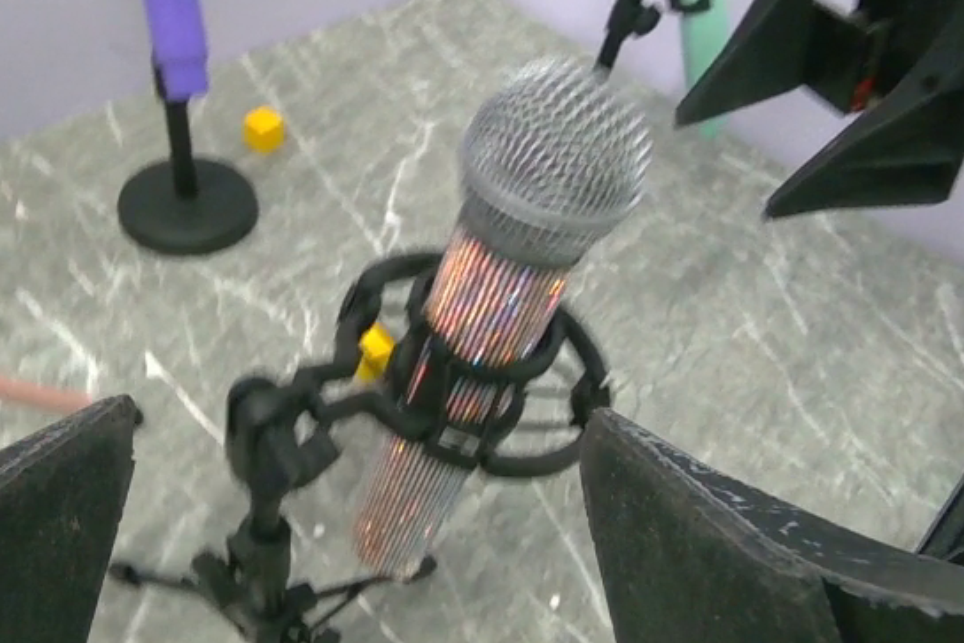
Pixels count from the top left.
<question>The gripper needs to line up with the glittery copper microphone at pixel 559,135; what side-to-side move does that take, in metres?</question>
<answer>0.050 m right</answer>
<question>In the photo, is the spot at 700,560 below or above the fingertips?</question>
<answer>below</answer>
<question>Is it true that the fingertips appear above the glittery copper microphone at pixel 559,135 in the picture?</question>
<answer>nope</answer>
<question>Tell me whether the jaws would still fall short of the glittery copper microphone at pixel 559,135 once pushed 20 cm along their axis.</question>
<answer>nope</answer>
